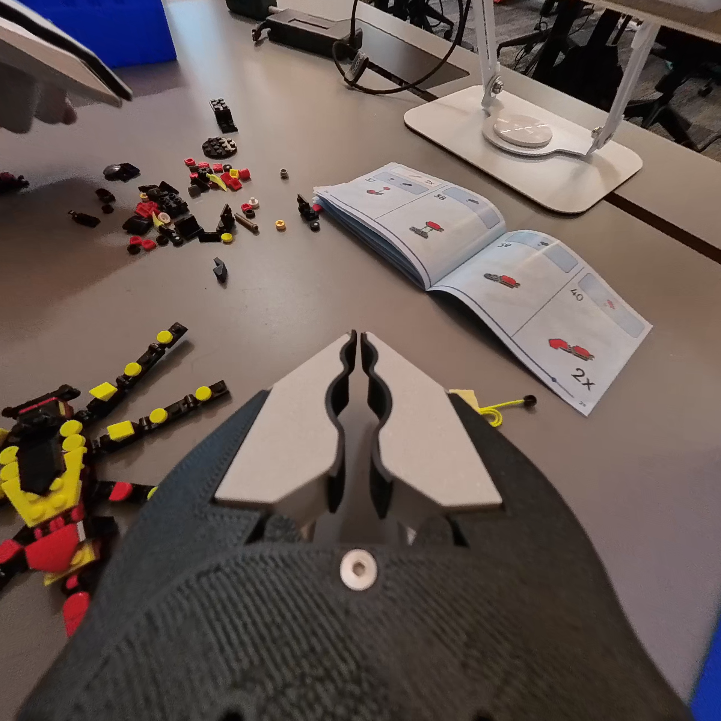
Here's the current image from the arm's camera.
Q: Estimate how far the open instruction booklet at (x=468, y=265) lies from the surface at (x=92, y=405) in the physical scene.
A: That's roughly 9.9 inches.
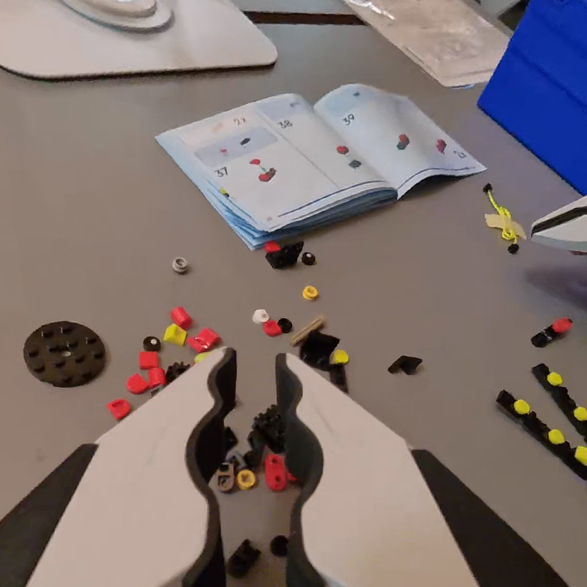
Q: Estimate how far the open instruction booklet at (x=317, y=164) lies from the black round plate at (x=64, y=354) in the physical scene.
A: That's roughly 8.0 inches.
